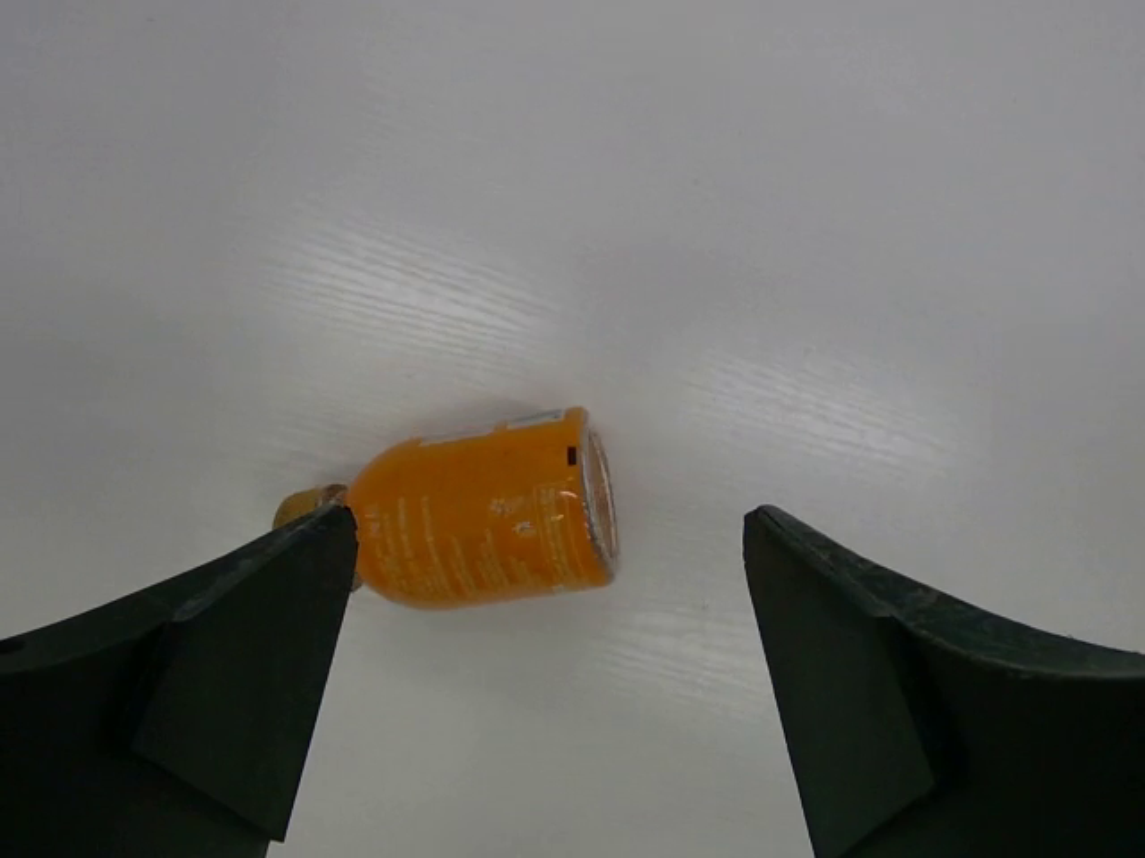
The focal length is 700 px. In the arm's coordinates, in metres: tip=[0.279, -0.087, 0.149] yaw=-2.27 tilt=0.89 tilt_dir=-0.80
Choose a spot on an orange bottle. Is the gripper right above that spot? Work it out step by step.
Orange bottle: pixel (491, 513)
Going straight down, the gripper lands at: (531, 486)
Offset right in the picture: about -0.013 m
Offset up in the picture: about -0.010 m
Picture right, in the arm's axes = (cos(yaw), sin(yaw)) = (cos(-2.27), sin(-2.27)) = (-0.644, -0.765)
Picture up, in the arm's axes = (-sin(yaw), cos(yaw)) = (0.765, -0.644)
Move = offset right * picture right + offset up * picture up = -0.013 * (-0.644, -0.765) + (-0.010) * (0.765, -0.644) = (0.001, 0.016) m
Target = tip + move = (0.279, -0.087) + (0.001, 0.016) = (0.280, -0.071) m
Length of the move = sqrt(0.001^2 + 0.016^2) = 0.016 m
Lined up (within 0.02 m)? 0.016 < 0.02, so yes
